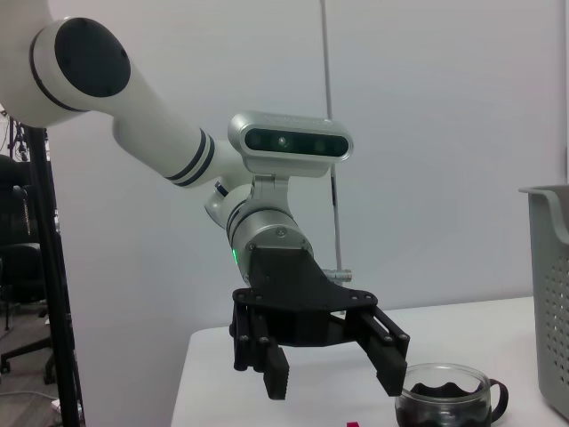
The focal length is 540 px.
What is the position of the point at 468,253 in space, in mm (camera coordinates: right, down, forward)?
(278, 60, 847)

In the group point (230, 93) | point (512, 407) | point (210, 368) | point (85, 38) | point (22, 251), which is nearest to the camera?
point (85, 38)

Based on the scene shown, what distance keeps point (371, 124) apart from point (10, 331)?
7.633ft

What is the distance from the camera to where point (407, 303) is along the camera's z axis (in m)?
0.844

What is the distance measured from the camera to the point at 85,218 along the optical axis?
2.576 ft

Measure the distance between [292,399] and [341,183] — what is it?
1.186 feet

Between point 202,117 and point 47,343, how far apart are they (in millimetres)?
1845

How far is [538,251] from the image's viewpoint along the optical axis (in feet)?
1.553

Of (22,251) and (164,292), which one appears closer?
(164,292)

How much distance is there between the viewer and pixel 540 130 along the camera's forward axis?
0.832 meters

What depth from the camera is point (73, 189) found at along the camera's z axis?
2.555 ft

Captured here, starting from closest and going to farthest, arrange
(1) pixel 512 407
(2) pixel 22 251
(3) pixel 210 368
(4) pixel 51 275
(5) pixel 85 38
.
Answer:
(5) pixel 85 38 → (1) pixel 512 407 → (3) pixel 210 368 → (4) pixel 51 275 → (2) pixel 22 251

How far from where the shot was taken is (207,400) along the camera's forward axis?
22.42 inches

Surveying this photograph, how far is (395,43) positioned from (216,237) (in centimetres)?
39.2

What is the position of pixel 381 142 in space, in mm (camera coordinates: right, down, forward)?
(139, -110, 814)

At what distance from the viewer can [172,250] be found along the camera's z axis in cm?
80.2

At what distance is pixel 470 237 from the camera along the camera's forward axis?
2.768 feet

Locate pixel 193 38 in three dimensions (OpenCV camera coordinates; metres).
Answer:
(-0.138, -0.253, 0.774)

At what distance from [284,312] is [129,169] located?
0.511 metres

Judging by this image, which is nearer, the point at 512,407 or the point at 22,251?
the point at 512,407

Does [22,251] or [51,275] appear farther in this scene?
[22,251]

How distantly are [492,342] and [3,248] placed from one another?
1.696m

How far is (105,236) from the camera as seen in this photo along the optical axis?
791 millimetres
